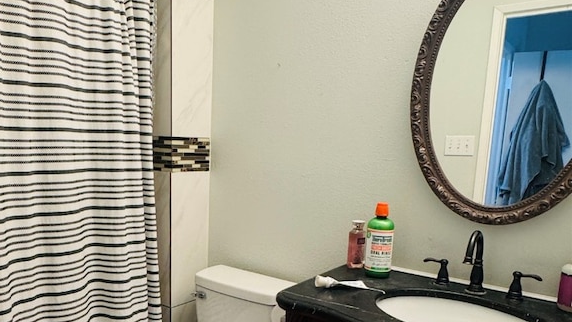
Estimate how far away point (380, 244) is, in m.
1.30
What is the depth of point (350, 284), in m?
1.21
